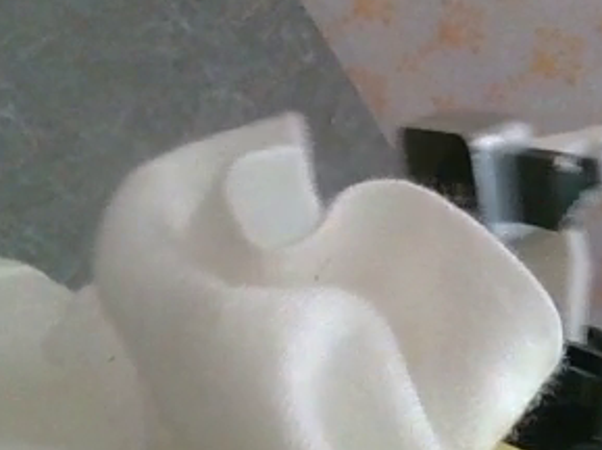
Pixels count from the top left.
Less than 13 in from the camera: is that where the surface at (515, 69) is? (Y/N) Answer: N
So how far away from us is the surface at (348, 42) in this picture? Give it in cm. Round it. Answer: around 81 cm
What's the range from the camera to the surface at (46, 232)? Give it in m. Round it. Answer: around 0.46 m
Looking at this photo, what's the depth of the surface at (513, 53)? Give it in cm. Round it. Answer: around 72 cm
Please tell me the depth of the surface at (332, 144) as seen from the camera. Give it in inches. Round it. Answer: around 27 in
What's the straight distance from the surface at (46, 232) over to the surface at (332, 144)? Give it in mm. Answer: around 282 mm
